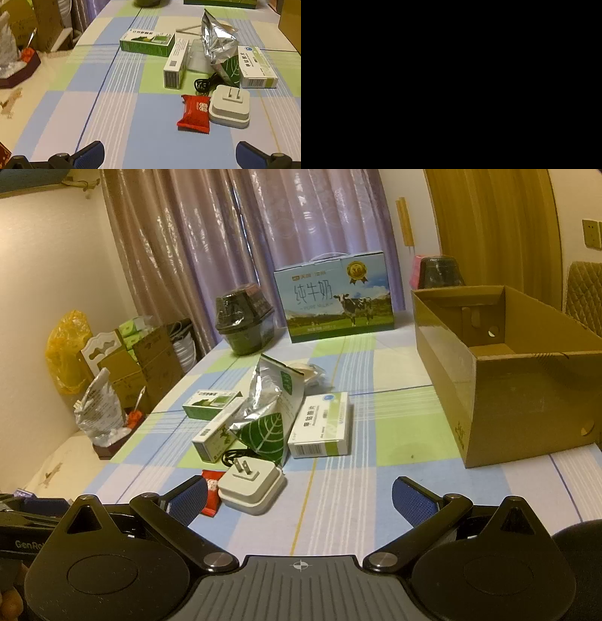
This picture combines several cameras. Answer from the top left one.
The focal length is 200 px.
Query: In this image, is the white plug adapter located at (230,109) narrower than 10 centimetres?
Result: Yes
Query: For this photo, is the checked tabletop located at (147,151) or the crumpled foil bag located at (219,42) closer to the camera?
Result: The closer one is the checked tabletop.
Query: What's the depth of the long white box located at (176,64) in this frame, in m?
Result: Roughly 0.340 metres.
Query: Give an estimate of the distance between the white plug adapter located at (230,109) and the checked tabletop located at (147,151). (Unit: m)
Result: ~0.129 metres
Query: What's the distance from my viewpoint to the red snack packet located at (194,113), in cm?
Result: I'd say 28.5 centimetres.
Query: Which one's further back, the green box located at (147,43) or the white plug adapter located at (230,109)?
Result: The green box is more distant.
